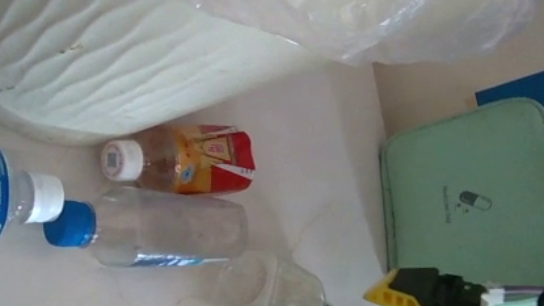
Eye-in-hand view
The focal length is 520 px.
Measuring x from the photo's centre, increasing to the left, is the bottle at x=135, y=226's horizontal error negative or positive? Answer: positive
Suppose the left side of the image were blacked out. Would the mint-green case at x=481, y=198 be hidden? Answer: no
